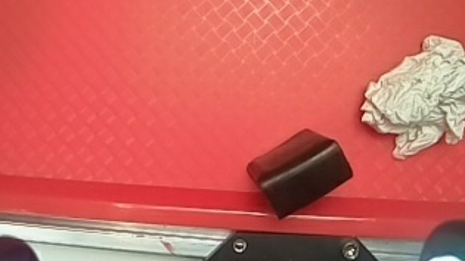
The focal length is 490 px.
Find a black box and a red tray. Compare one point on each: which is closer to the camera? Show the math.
Black box: pixel (298, 173), depth ≈ 22.9 cm
Red tray: pixel (65, 27), depth ≈ 28.6 cm
Compare the depths: 22.9 < 28.6
Closer to the camera: black box
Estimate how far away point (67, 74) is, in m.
0.28
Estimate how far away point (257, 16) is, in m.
0.28
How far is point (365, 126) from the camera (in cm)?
27.7
